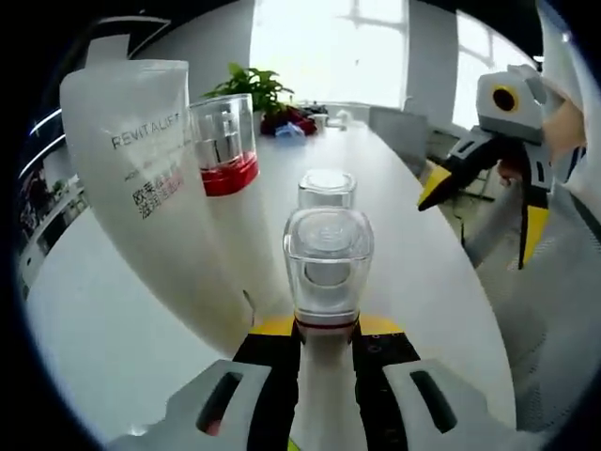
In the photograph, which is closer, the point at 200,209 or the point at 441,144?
the point at 200,209

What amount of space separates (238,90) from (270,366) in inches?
36.07

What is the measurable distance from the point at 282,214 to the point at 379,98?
210.2 centimetres

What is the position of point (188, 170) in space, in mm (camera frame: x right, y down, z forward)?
(-50, -23, 61)

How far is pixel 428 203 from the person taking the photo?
6.31 inches

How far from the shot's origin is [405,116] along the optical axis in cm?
111.3

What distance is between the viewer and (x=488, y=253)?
203 millimetres

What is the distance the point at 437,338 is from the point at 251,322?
0.517 ft

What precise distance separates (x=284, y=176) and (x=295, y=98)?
188.6 cm

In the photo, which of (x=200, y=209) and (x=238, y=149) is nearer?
(x=200, y=209)

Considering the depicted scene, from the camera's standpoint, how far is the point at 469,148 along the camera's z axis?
0.146m

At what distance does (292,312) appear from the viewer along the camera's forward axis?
0.166 m

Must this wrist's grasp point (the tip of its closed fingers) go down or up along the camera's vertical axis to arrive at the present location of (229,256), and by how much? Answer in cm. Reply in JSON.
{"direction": "up", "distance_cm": 3.7}

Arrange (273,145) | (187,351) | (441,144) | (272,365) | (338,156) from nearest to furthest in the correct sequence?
(272,365) → (187,351) → (338,156) → (273,145) → (441,144)

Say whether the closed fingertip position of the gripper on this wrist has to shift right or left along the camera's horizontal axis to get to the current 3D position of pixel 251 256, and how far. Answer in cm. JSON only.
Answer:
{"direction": "left", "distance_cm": 4.0}

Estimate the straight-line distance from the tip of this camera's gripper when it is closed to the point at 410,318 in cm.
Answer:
9.8

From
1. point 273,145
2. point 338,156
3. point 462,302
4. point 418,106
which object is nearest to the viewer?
point 462,302

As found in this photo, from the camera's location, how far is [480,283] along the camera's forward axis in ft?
0.596

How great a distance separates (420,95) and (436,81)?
0.290 meters

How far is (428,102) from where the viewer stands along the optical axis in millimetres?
1586

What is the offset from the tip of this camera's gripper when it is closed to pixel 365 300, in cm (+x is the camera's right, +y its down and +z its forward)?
(4.6, 1.4, 5.3)

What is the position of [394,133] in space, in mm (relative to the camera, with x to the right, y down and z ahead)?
(514, -666, 1173)

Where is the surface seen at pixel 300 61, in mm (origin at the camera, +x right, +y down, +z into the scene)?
(-194, -1764, 1496)

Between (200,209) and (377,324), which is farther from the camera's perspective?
(377,324)

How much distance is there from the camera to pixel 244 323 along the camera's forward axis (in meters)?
0.107

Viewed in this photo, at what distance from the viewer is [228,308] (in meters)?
0.090

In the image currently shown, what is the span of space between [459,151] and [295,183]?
29.4 cm
